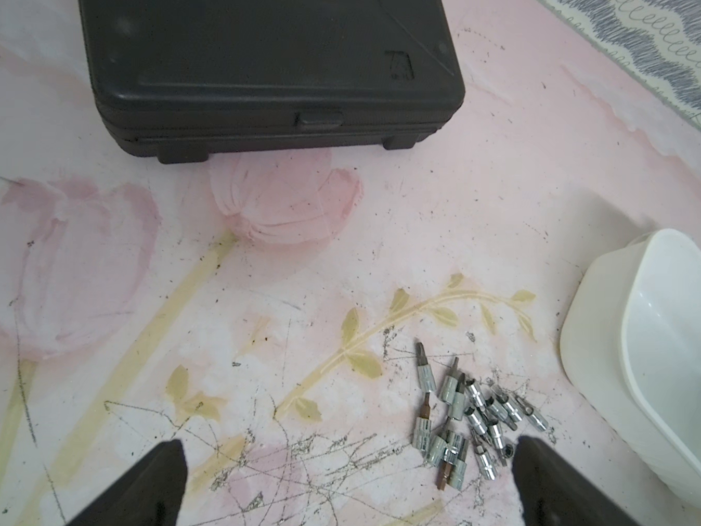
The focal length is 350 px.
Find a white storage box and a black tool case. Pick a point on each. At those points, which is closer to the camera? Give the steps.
White storage box: at (676, 364), depth ≈ 37.3 cm
Black tool case: at (243, 54), depth ≈ 19.0 cm
Compare the depths: 19.0 < 37.3
Closer to the camera: black tool case
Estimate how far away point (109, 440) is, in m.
0.189
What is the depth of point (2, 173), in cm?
19.4
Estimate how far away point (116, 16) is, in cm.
16.9
